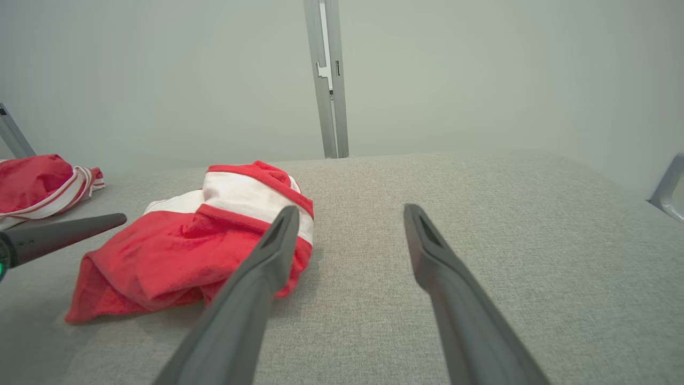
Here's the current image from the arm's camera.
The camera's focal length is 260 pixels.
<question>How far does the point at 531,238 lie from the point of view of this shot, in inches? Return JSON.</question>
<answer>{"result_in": 10.4}</answer>
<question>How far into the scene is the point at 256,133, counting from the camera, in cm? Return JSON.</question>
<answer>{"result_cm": 76.6}</answer>
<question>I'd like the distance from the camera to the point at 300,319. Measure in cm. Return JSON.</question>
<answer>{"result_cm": 21.0}</answer>
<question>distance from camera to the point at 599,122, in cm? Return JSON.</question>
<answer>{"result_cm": 68.3}</answer>
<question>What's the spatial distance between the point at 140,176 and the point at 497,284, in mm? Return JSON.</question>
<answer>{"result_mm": 582}</answer>
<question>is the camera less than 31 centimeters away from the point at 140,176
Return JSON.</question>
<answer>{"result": false}</answer>
